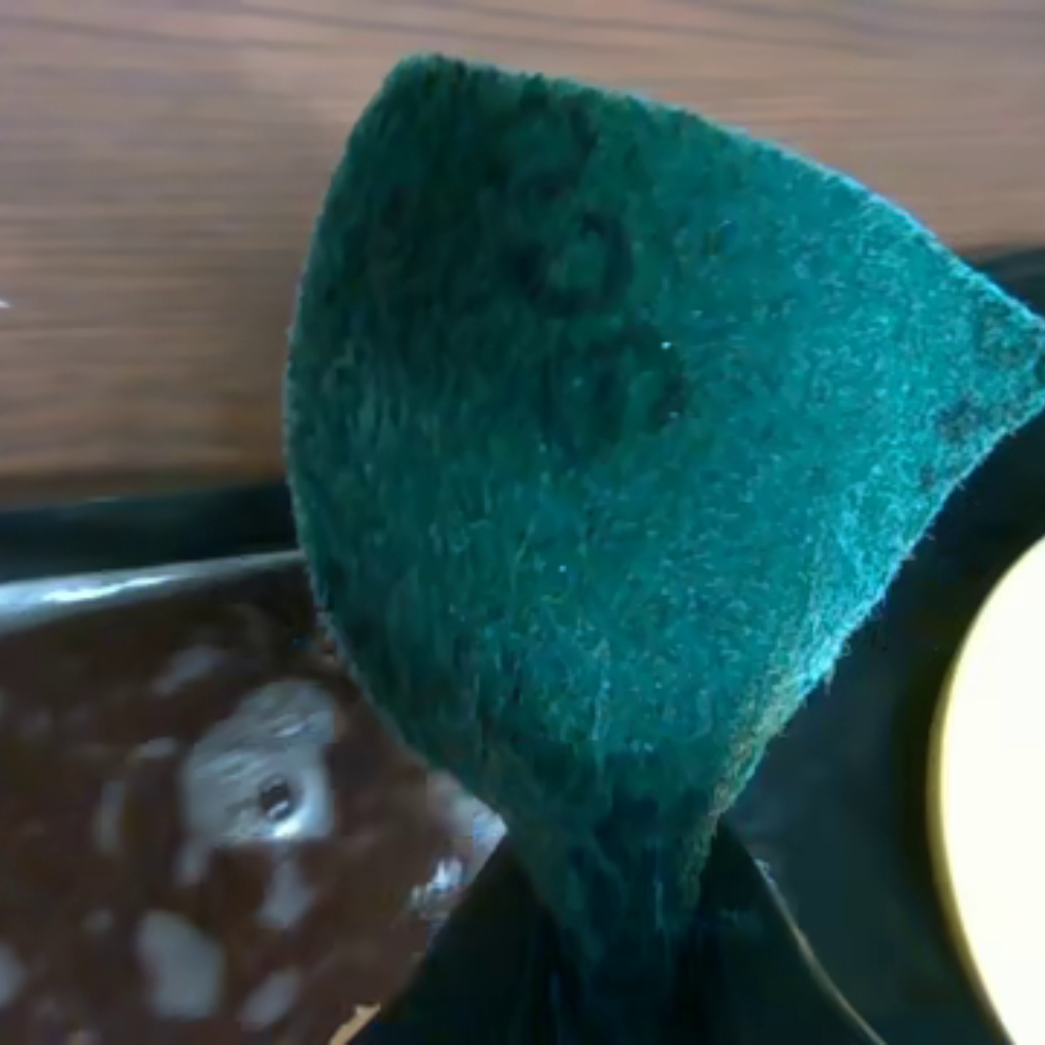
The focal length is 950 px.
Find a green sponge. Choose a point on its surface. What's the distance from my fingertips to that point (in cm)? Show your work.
Where the fingertips would meet: pixel (609, 857), depth ~ 9.5 cm
Green sponge: pixel (660, 375), depth ~ 7.8 cm
Ahead = object depth - fingertip depth = 7.8 - 9.5 = -1.7 cm
Right of the fingertips ~ 0.4 cm
Down from the fingertips ~ -4.6 cm
Total distance = sqrt(ahead**2 + right**2 + down**2) = sqrt((-1.7)**2 + 0.4**2 + (-4.6)**2) = 4.9 cm
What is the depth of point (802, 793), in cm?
23.9
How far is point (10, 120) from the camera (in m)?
0.25
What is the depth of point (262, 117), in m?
0.27
